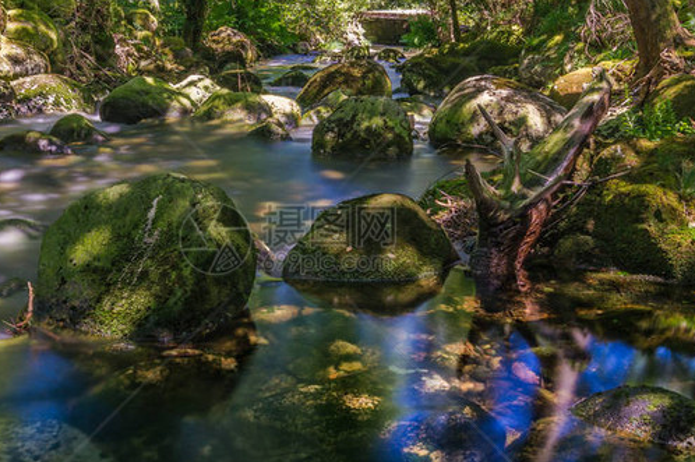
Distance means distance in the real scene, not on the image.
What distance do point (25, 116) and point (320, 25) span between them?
48.7 ft

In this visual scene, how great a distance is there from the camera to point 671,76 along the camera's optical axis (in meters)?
7.71

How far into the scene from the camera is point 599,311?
4649mm

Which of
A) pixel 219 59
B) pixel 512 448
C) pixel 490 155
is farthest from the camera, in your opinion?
pixel 219 59

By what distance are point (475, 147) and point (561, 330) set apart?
578 cm

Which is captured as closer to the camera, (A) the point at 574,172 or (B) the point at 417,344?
(B) the point at 417,344

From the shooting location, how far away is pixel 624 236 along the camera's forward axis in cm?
536

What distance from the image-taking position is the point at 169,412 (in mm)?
3391

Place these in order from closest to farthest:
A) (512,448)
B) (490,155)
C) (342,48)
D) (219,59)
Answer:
(512,448) → (490,155) → (219,59) → (342,48)

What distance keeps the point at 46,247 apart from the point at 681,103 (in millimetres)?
6223

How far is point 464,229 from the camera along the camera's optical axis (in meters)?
6.09

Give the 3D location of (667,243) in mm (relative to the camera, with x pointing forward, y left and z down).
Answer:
(5168, -2315, 94)

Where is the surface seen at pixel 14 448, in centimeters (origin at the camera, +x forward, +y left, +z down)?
(302, 155, 101)

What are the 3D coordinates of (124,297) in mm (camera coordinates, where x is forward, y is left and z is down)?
(4005, 1351, 406)

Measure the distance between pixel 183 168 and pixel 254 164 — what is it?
982 mm

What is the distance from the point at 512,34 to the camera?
17.4 metres

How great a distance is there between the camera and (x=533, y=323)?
14.8 feet

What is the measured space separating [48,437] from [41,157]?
7.05 metres

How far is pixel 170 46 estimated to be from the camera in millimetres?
18739

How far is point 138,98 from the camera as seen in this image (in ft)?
40.2

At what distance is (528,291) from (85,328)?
10.1 feet

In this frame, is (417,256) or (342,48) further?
(342,48)
